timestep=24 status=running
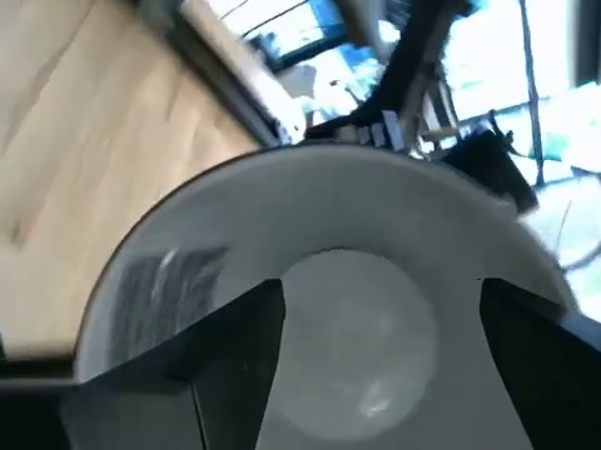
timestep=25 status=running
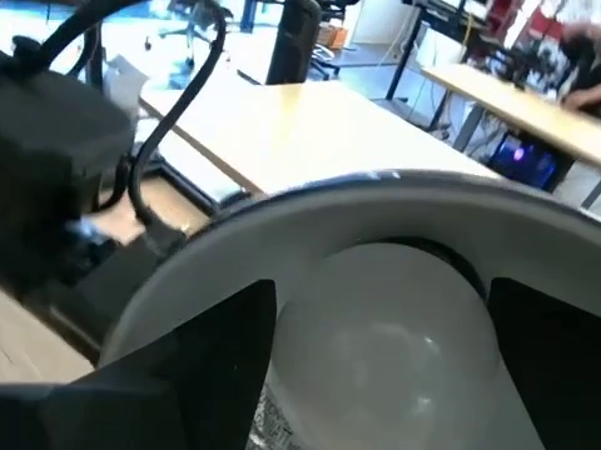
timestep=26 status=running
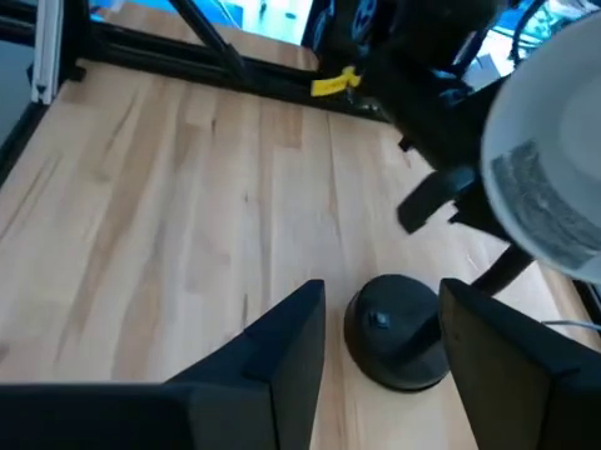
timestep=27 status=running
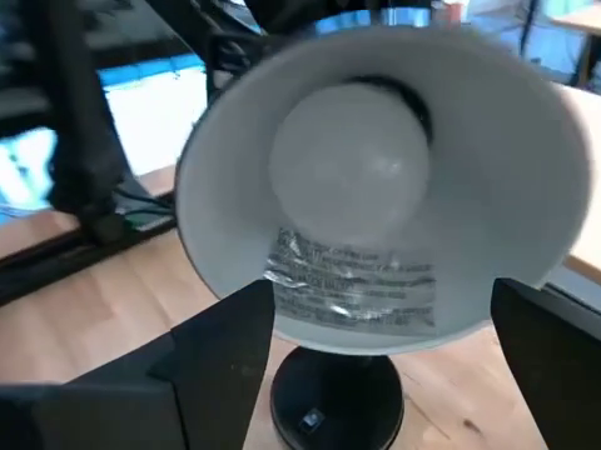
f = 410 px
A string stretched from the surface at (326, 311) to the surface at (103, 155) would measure 440 millimeters.
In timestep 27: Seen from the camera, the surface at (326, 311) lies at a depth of 187 millimeters.
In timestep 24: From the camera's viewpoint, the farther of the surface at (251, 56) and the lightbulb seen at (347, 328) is the surface at (251, 56).
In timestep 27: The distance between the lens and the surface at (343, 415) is 377 millimeters.
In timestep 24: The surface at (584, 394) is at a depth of 62 millimeters.
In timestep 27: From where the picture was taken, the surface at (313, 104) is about 171 millimeters away.
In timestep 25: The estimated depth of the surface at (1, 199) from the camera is 189 millimeters.
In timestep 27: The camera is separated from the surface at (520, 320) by 85 millimeters.
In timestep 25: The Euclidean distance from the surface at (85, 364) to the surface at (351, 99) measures 1154 millimeters.
